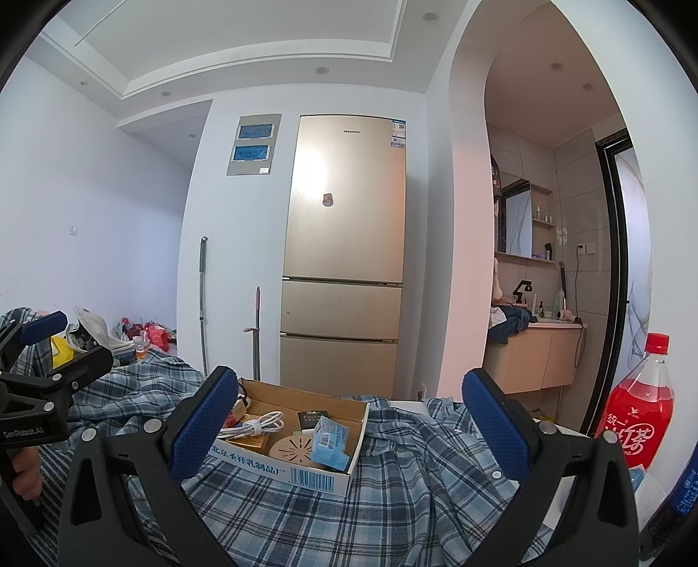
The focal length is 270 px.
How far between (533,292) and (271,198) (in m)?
1.938

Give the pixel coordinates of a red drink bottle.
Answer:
[638, 418]

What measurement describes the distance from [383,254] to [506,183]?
131.3 cm

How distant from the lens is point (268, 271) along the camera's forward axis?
5.476 feet

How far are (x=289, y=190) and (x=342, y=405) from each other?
1.544m

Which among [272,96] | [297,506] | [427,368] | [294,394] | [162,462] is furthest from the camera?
[272,96]

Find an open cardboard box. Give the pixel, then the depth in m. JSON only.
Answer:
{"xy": [279, 469], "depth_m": 0.247}

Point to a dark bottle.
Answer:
(685, 493)

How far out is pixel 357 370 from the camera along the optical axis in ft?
3.826

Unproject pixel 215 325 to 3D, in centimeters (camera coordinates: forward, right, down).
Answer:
(168.2, -91.3, 23.6)

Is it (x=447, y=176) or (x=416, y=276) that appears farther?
(x=416, y=276)

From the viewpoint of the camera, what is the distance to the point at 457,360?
4.105 ft

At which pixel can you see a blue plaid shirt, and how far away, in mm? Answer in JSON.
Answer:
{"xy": [392, 501], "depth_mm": 229}

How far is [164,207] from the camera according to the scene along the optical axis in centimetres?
280.4

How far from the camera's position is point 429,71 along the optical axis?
4.417ft

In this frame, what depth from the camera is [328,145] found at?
1.129 meters

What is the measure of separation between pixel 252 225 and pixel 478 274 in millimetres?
1395

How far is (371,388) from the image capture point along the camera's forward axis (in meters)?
1.173

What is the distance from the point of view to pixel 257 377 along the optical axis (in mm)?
1350

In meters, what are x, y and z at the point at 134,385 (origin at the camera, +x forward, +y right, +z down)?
(0.351, -0.390, 0.172)

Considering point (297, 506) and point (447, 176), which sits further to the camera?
point (447, 176)
